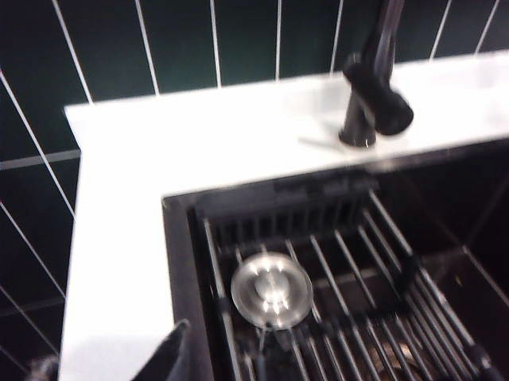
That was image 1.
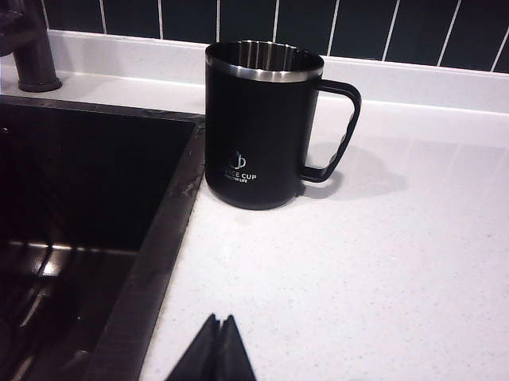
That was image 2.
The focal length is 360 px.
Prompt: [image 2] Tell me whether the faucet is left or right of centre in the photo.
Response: left

